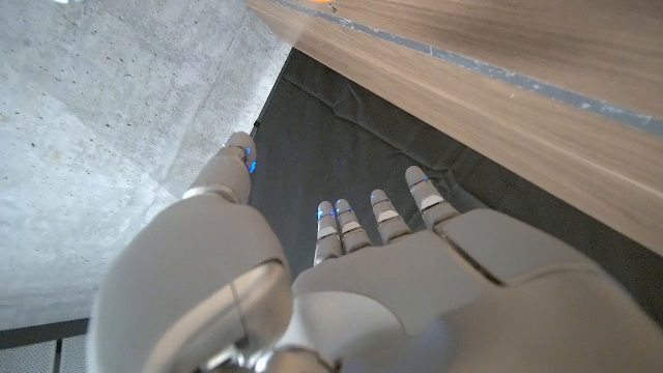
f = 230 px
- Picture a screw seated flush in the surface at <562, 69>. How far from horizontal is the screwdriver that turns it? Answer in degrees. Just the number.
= 90
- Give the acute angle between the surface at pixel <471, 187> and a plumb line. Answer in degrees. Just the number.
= 1
